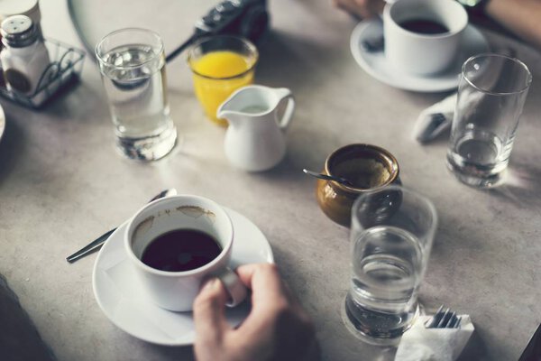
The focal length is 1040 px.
**Question:** In this picture, how far from the camera is the white ceramic creamer pitcher at (256,126)? Give it in millimetres.
**Answer:** Approx. 916 mm.

**Question:** Check whether the distance from the camera to the white coffee cup at (184,280) is below 400 mm.
**Answer:** No.

**Question:** So how far away from us is the white saucer at (151,316) in this picture? Give it in millimetres.
**Answer:** Approx. 807 mm.

**Question:** Please determine how far apart the metal spoon at (106,235) and the white ceramic creamer pitcher at (256,126) are. Give it in millimetres.
**Answer:** Approx. 160 mm.

**Question:** For this image, determine the depth of the metal spoon at (106,235). Give it in millimetres.
**Answer:** Approx. 893 mm.

